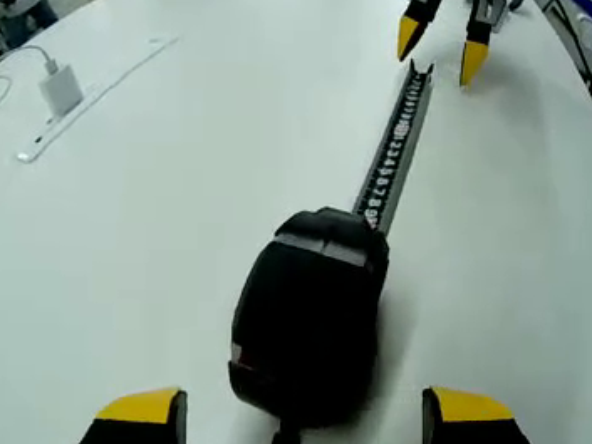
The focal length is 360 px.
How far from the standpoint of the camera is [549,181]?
246mm

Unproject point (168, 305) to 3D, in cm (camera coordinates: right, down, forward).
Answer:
(-7.8, 5.1, 20.3)

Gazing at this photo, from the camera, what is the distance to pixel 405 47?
324 millimetres

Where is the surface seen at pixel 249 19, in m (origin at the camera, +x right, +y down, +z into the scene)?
(-0.077, -0.316, 0.485)

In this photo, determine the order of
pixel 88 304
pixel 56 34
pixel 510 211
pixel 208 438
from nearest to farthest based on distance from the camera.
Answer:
pixel 208 438 < pixel 88 304 < pixel 510 211 < pixel 56 34

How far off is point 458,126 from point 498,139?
1.59 inches

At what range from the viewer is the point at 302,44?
1.333 feet

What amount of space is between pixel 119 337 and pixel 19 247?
14.9cm

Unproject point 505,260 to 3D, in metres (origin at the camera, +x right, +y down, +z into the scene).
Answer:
(0.139, 0.025, 0.206)

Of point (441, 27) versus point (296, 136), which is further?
point (441, 27)

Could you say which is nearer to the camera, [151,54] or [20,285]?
[20,285]

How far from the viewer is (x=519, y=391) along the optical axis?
0.510ft

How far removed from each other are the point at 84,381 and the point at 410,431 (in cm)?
18.9

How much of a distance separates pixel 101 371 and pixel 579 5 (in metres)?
4.072

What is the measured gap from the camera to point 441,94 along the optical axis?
324mm

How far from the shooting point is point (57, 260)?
22.7 cm

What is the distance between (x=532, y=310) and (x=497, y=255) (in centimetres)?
4.5

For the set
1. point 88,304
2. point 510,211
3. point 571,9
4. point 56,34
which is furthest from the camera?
point 571,9

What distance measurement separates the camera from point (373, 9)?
49.8 cm

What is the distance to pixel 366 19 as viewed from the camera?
1.523 feet

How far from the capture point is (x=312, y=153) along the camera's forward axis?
0.275m

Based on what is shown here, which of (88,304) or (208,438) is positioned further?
(88,304)

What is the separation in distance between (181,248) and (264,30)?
36.2 centimetres
